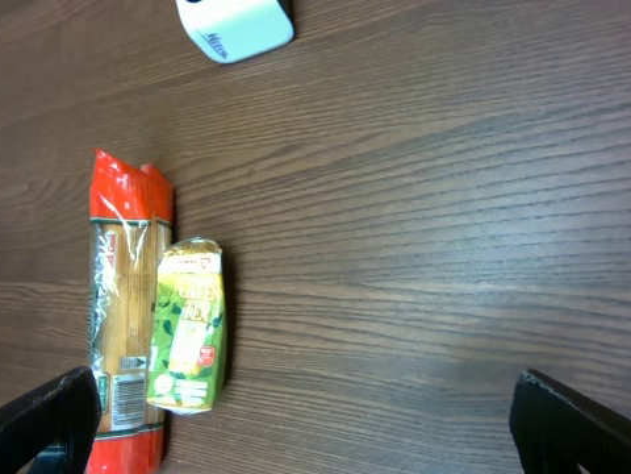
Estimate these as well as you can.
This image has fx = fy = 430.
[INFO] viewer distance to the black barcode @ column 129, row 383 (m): 0.355
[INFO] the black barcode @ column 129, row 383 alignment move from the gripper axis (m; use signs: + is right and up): [-0.146, -0.190]
